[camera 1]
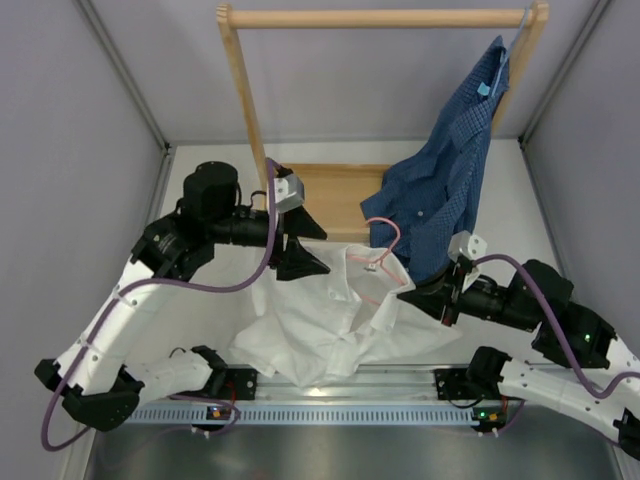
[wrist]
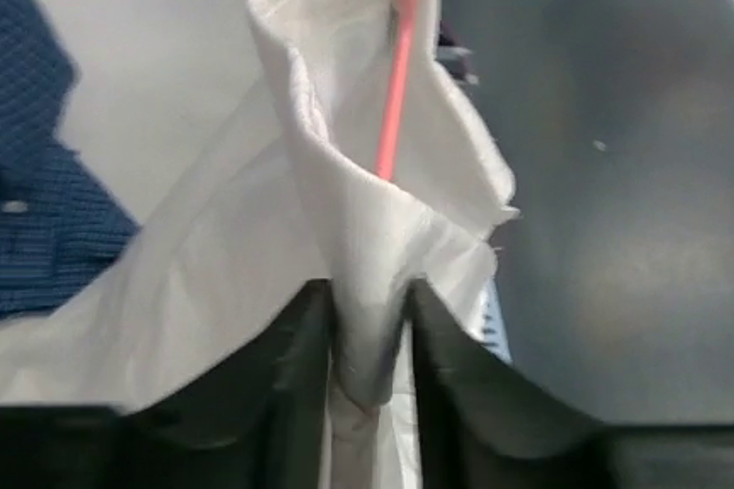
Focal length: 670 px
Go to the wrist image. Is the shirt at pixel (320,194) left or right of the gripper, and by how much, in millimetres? left 9 millimetres
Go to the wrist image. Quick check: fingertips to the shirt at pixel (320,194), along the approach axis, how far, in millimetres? 10 millimetres
